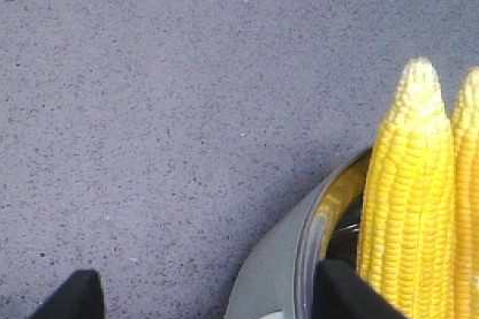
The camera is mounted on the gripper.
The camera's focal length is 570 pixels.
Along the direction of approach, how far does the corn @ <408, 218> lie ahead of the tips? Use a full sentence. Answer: Projected onto the approach axis, the distance from the fingertips to the corn @ <408, 218> comes to 16.1 cm.
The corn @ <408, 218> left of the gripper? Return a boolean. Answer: false
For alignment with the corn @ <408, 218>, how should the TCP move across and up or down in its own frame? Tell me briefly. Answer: Move 10.6 cm right and 6.4 cm down.
